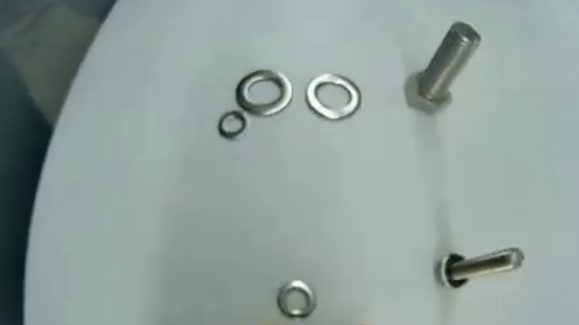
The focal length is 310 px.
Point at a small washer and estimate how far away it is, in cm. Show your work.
Pixel: (334, 113)
Opposite edges: (306, 97), (360, 97)
Apparent span = 360 - 306 = 54 px
Actual span ~ 3.5 cm
Distance from the camera = focal length * actual span / apparent span = 310 * 3.5 / 54 = 20.1 cm
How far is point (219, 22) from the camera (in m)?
0.207
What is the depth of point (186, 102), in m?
0.181
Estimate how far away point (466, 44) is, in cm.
13.6
